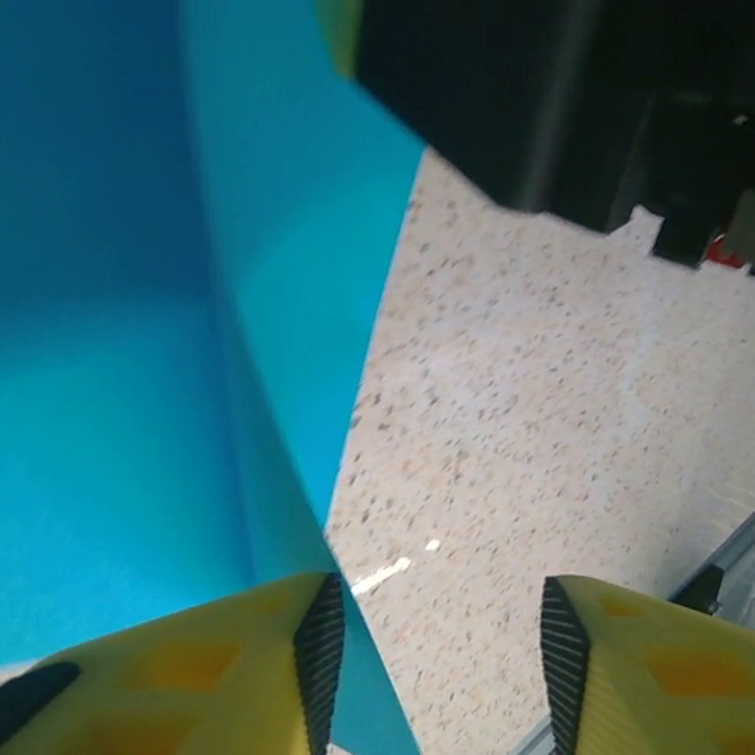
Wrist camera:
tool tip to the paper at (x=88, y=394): 8.5 cm.
